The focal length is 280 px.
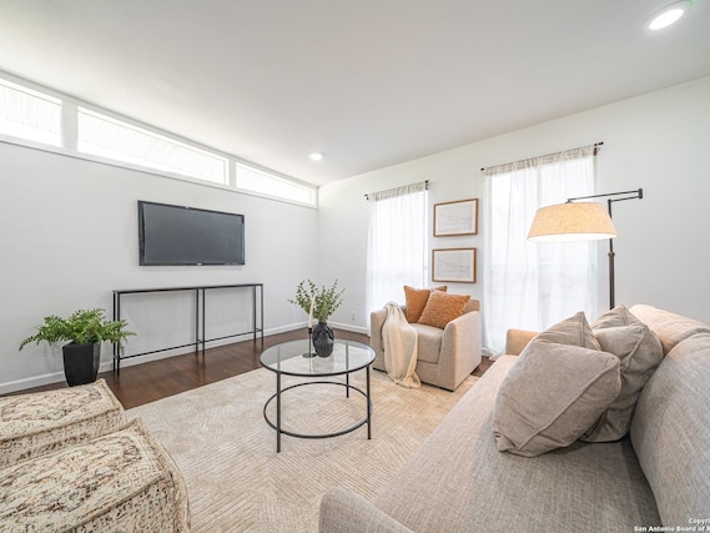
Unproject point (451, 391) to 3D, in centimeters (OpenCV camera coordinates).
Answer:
(81, 107, 246)

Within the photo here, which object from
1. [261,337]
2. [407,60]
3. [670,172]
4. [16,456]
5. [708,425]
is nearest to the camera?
[708,425]

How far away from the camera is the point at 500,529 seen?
0.70 metres

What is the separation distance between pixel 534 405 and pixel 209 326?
370 centimetres

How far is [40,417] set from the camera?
1136 millimetres

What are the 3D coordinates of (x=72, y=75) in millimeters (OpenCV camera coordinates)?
(-2390, -1613, 2250)

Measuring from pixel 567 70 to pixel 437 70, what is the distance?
1003 millimetres

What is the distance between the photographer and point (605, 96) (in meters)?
2.64

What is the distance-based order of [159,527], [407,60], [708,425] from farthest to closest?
1. [407,60]
2. [159,527]
3. [708,425]

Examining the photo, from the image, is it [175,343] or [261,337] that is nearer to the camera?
[175,343]

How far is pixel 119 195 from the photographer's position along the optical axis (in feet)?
9.43

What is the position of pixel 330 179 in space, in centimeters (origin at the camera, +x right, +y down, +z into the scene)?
(-45, -151, 482)

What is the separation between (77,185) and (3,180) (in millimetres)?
470

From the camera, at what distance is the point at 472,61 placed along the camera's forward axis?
216cm

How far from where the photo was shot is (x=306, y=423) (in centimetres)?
193

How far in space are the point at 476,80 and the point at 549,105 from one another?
93cm

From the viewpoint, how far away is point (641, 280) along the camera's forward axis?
2.64 meters

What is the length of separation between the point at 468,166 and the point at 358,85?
5.96 feet

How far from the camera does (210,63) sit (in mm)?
2100

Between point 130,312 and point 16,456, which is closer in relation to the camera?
point 16,456

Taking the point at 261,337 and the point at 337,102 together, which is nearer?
the point at 337,102

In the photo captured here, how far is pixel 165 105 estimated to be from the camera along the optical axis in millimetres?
2645

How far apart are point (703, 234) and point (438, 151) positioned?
252 cm
